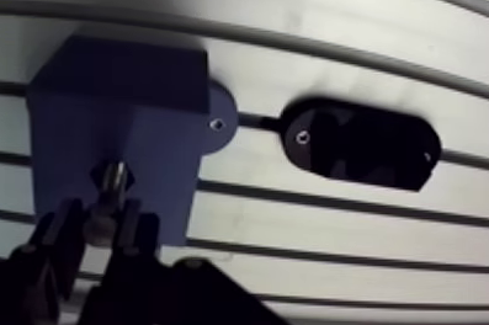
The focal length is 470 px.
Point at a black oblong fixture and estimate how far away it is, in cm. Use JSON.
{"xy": [357, 143], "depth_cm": 25.6}
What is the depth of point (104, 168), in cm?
20.0
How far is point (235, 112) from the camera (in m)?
0.257
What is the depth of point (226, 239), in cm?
32.0
